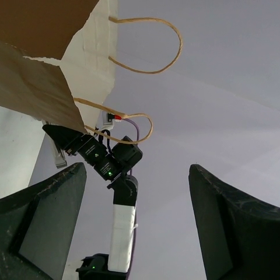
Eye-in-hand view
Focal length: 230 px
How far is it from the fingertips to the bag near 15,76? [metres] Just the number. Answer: 0.156
